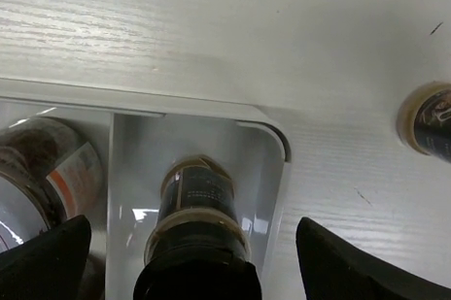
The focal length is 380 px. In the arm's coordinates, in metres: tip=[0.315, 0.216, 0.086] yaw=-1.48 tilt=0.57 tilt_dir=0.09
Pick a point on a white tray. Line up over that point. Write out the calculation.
White tray: pixel (138, 141)
Spot straight below the gripper: (191, 226)
Gap right in the image ≈ -0.031 m
Gap up in the image ≈ 0.021 m
Image right, in the arm's axes = (cos(yaw), sin(yaw)) = (cos(-1.48), sin(-1.48)) = (0.091, -0.996)
Image up, in the arm's axes = (-sin(yaw), cos(yaw)) = (0.996, 0.091)
Move = gap right × image right + gap up × image up = -0.031 × (0.091, -0.996) + 0.021 × (0.996, 0.091) = (0.018, 0.033) m
New position = tip + move = (0.315, 0.216) + (0.018, 0.033) = (0.333, 0.249) m
Distance to move = √(0.018² + 0.033²) = 0.038 m
Lined up to begin with (within 0.02 m)? 0.038 ≥ 0.02, so no
